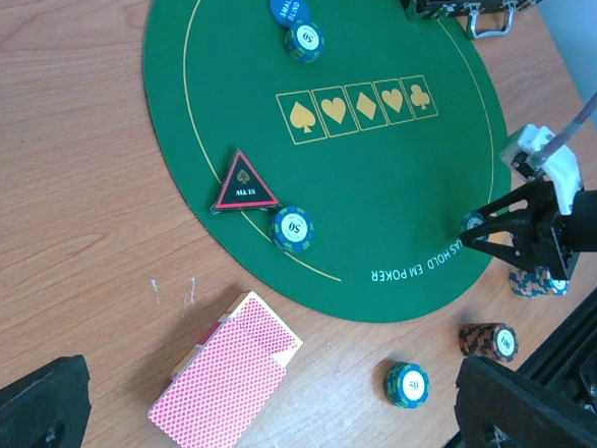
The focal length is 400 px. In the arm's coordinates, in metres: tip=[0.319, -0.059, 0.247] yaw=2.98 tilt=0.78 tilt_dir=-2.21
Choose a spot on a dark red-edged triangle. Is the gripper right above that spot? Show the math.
Dark red-edged triangle: at (245, 190)
Where the gripper would land: (144, 351)
Offset right in the image ≈ 0.075 m
Offset up in the image ≈ 0.138 m
Image right, in the arm's axes = (cos(yaw), sin(yaw)) = (cos(2.98), sin(2.98)) = (-0.987, 0.161)
Image up, in the arm's axes = (-sin(yaw), cos(yaw)) = (-0.161, -0.987)
Move = offset right · image right + offset up · image up = 0.075 · (-0.987, 0.161) + 0.138 · (-0.161, -0.987) = (-0.096, -0.124) m
Target = tip + move = (0.319, -0.059) + (-0.096, -0.124) = (0.223, -0.183) m
Length of the move = √((-0.096)² + (-0.124)²) = 0.157 m
Lined up (within 0.02 m)? 0.157 ≥ 0.02, so no
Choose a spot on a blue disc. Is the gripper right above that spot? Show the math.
Blue disc: at (290, 12)
Where the gripper would land: (144, 351)
Offset right in the image ≈ 0.124 m
Offset up in the image ≈ 0.352 m
Image right, in the arm's axes = (cos(yaw), sin(yaw)) = (cos(2.98), sin(2.98)) = (-0.987, 0.161)
Image up, in the arm's axes = (-sin(yaw), cos(yaw)) = (-0.161, -0.987)
Move = offset right · image right + offset up · image up = 0.124 · (-0.987, 0.161) + 0.352 · (-0.161, -0.987) = (-0.179, -0.327) m
Target = tip + move = (0.319, -0.059) + (-0.179, -0.327) = (0.140, -0.386) m
Length of the move = √((-0.179)² + (-0.327)²) = 0.373 m
Lined up (within 0.02 m)? 0.373 ≥ 0.02, so no
